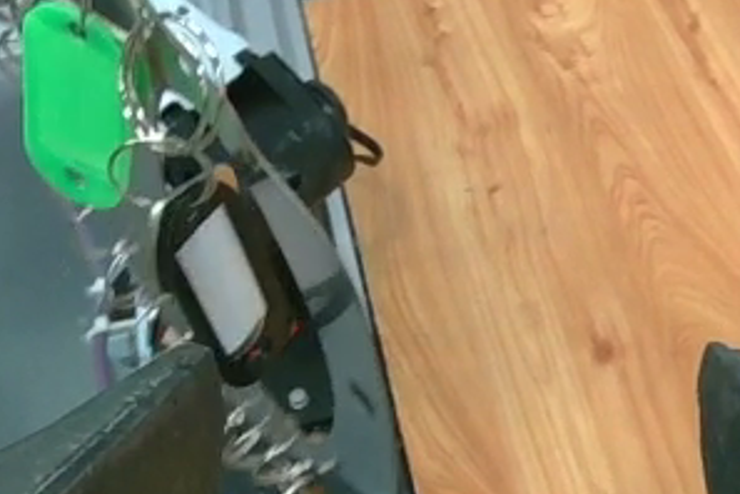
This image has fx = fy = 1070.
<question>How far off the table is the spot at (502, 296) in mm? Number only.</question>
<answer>0</answer>
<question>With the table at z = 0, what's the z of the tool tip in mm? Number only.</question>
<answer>365</answer>
